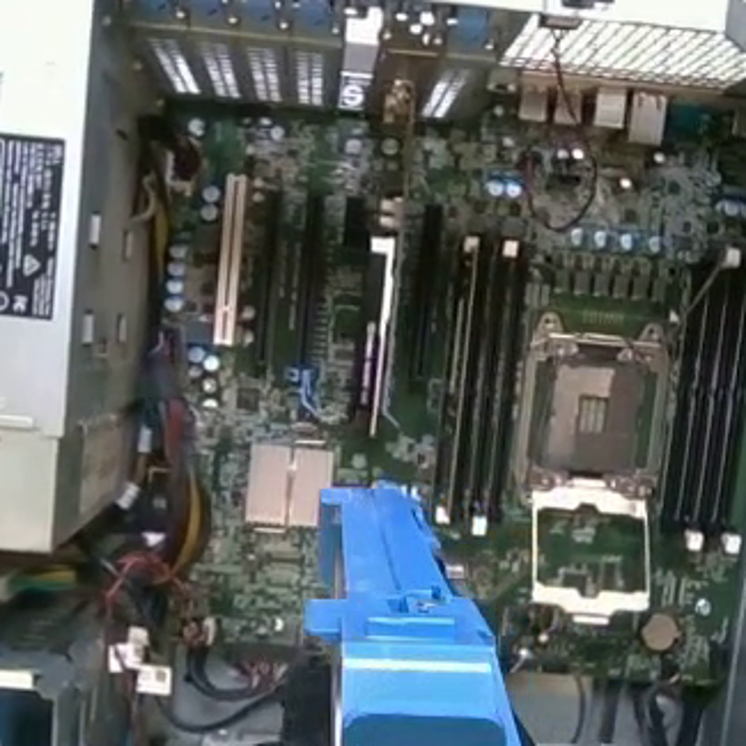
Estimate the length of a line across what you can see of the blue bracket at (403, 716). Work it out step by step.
Physical span ~ 2.1 cm
Opposite edges: (340, 726), (506, 700)
Span in pixels = sqrt((506 - 340)**2 + (726 - 700)**2) = 168 px
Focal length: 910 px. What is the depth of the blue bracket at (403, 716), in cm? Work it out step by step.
Distance = focal length * physical span / span in pixels = 910 * 2.1 / 168 = 11.4 cm
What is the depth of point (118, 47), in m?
0.357
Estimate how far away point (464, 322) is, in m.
0.477
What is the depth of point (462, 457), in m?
0.486
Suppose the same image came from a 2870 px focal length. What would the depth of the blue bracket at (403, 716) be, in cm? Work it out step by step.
Distance = focal length * physical span / span in pixels = 2870 * 2.1 / 168 = 35.9 cm
